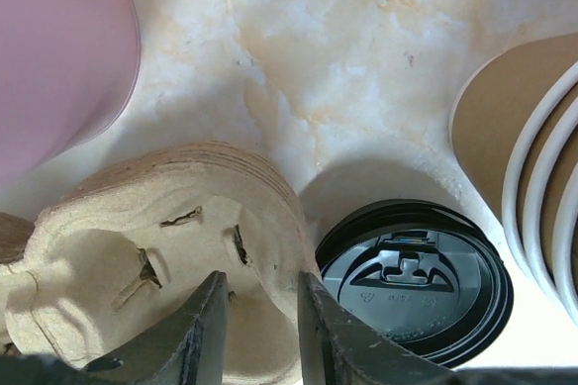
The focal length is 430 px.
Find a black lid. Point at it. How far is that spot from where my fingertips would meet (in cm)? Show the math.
Where the fingertips would meet: pixel (261, 284), depth: about 14.9 cm
Black lid: pixel (410, 263), depth: about 19.7 cm
Forward = object depth - fingertip depth = 19.7 - 14.9 = 4.8 cm
Right of the fingertips: about 6.9 cm
Down from the fingertips: about -0.3 cm
Distance = sqrt(forward^2 + right^2 + down^2) = sqrt(4.8^2 + 6.9^2 + (-0.3)^2) = 8.4 cm
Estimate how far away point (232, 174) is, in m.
0.141
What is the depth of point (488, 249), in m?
0.185
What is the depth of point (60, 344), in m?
0.165
